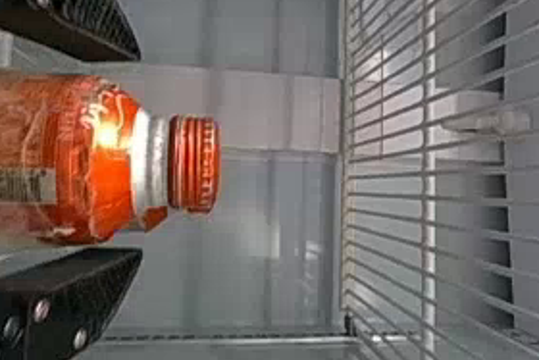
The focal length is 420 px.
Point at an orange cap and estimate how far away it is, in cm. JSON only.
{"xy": [195, 158], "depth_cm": 16.0}
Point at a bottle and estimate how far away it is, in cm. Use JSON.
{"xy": [60, 166], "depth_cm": 13.2}
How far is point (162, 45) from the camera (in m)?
0.443
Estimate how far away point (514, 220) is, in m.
0.465
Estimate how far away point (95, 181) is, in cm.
13.8
